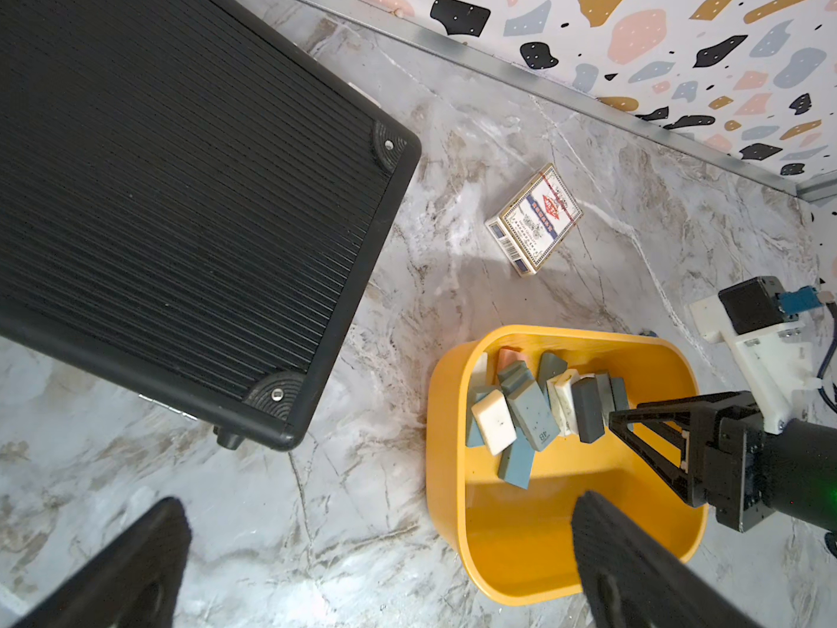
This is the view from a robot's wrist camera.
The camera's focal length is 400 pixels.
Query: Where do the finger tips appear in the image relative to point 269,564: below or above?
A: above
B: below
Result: A
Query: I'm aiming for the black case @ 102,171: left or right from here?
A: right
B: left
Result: B
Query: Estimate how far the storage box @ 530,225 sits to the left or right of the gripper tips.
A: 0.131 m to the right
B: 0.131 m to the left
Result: A
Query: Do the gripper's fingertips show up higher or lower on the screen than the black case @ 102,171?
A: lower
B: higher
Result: A
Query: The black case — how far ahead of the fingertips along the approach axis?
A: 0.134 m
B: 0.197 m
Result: A
